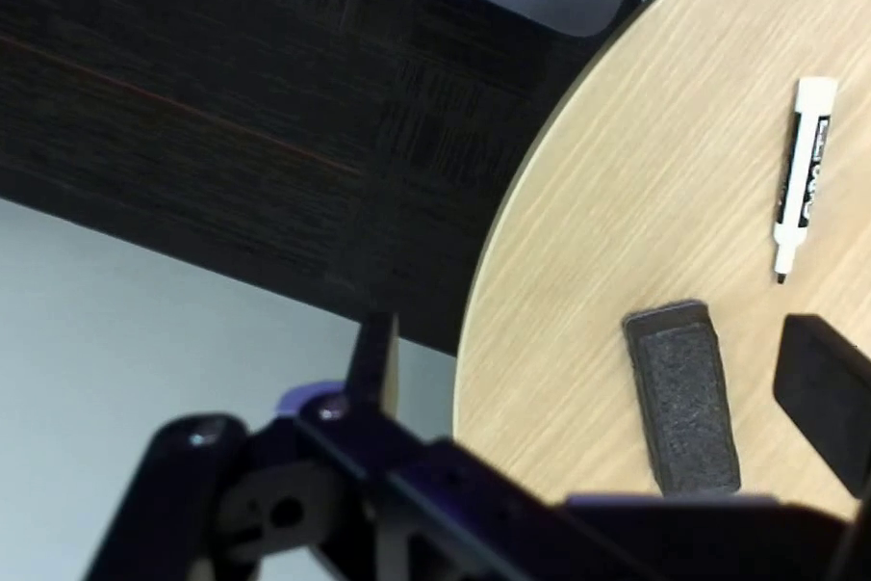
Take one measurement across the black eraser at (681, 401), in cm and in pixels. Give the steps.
Physical span ≈ 5.1 cm
Endpoints: (640, 410), (725, 393)
Apparent span = √((725 − 640)² + (410 − 393)²) = 87 px
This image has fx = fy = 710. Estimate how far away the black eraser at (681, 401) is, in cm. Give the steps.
Distance = focal length × physical span / apparent span = 710 × 5.1 / 87 = 41.6 cm
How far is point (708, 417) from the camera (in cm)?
42.9
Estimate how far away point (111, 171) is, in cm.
116.9
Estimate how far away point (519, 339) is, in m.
0.446
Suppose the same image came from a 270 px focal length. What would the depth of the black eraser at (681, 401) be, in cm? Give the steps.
Distance = focal length × physical span / apparent span = 270 × 5.1 / 87 = 15.8 cm
